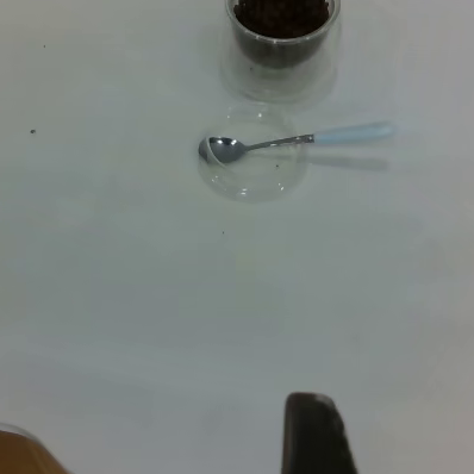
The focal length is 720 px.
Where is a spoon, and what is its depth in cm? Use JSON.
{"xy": [228, 149], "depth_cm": 58.8}
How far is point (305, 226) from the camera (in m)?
0.549
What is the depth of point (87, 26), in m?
0.664
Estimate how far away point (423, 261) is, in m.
0.529
